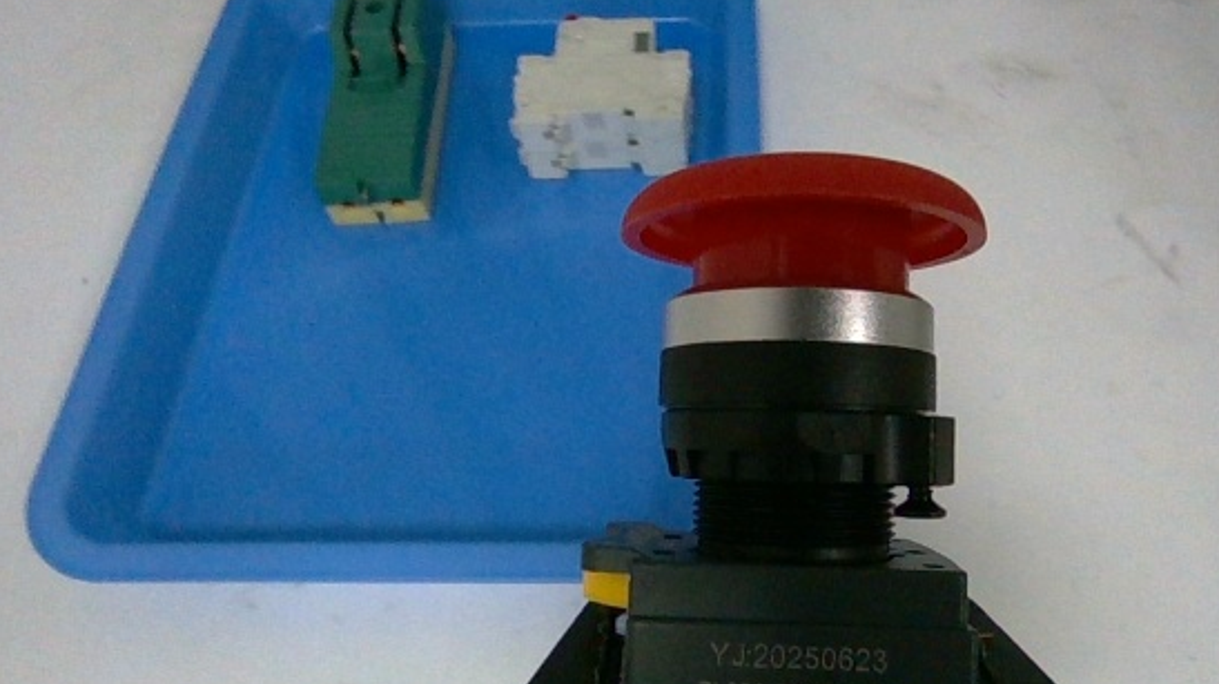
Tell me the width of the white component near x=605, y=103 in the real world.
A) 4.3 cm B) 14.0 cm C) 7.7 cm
C
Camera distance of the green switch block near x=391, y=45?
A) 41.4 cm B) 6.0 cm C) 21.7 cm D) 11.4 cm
A
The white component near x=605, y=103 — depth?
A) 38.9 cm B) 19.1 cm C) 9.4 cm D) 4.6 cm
A
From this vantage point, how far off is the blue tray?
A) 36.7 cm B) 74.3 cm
A
